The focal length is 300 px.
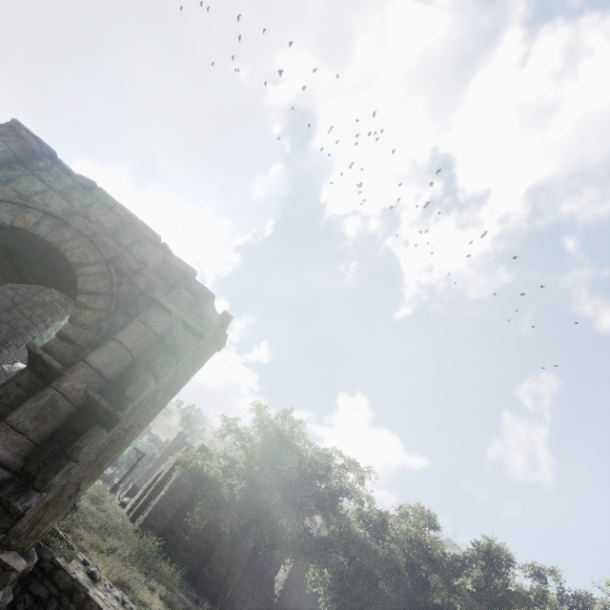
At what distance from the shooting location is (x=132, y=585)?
901 centimetres

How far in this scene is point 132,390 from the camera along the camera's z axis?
20.3 feet

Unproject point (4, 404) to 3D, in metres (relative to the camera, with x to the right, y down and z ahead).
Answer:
(-5.28, 1.75, 5.35)

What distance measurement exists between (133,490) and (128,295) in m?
35.9

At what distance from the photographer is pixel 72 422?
5.62 metres

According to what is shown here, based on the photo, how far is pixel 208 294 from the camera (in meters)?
8.04

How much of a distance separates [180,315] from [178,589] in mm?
15202

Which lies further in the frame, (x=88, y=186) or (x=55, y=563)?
(x=88, y=186)

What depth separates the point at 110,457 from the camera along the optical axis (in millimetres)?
4039

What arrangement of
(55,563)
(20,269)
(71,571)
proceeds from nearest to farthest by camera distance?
(55,563) < (71,571) < (20,269)

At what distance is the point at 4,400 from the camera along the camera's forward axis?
5375 mm

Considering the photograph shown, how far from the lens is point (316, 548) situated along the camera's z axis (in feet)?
45.1

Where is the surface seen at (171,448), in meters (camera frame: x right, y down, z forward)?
(-22.71, 24.32, 51.72)

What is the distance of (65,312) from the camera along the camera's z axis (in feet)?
53.8

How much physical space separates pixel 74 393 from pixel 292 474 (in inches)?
416

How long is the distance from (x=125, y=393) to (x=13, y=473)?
1896 mm

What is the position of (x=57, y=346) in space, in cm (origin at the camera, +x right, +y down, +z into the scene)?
(-491, 82, 606)

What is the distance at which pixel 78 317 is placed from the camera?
645cm

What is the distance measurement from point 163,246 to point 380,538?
19990mm

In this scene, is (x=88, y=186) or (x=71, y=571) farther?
(x=88, y=186)

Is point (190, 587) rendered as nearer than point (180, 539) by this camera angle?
Yes

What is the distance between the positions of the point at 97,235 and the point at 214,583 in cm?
2127

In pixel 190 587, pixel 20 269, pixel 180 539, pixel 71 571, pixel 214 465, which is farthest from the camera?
pixel 180 539
